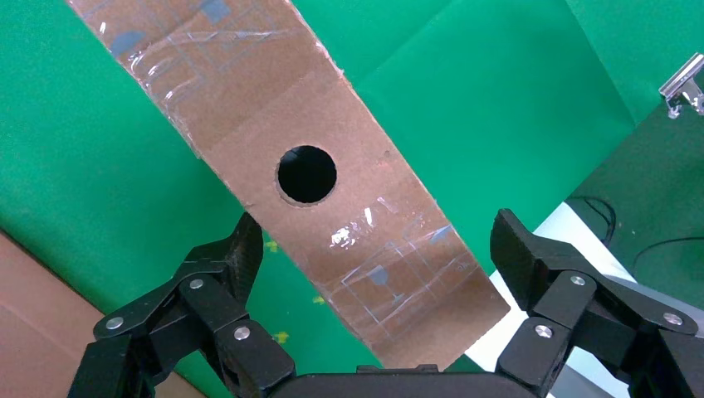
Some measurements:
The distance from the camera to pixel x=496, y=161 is forty-two centimetres.
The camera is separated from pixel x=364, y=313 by thirteen centimetres.
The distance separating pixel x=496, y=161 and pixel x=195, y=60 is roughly thirty-seven centimetres.
